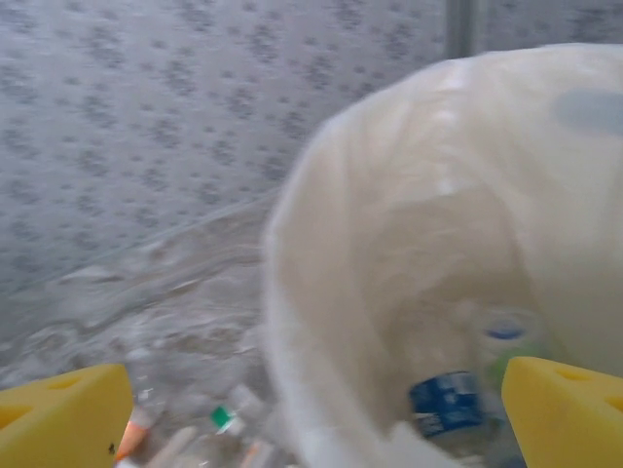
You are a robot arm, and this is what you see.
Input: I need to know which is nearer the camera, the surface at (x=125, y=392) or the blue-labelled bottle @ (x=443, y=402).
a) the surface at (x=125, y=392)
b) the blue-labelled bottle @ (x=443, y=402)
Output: a) the surface at (x=125, y=392)
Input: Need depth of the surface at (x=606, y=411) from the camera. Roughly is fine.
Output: 6cm.
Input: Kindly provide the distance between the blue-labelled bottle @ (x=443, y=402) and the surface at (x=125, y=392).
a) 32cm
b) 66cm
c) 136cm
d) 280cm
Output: a) 32cm
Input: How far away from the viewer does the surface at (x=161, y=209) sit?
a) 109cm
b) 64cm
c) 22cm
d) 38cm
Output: b) 64cm
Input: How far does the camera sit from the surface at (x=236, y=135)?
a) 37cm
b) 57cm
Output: b) 57cm
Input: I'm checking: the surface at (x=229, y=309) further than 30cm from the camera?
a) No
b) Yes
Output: b) Yes
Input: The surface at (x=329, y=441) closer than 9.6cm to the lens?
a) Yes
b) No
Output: b) No
